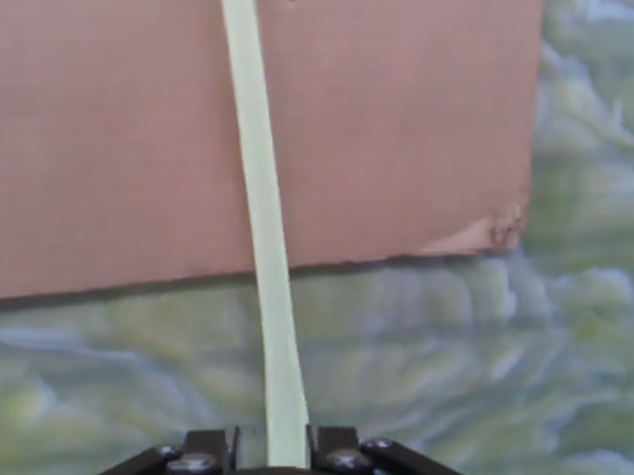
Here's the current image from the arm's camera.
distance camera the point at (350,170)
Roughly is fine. 13 inches
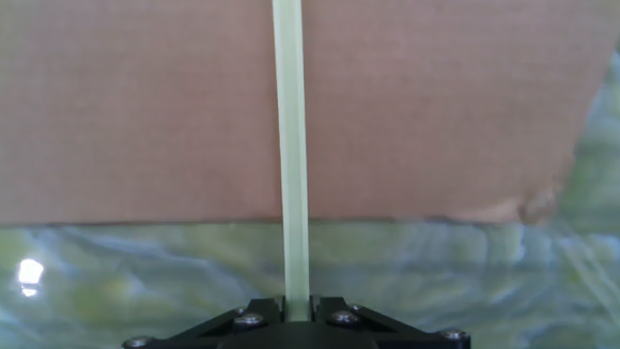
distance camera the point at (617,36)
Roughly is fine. 8 inches
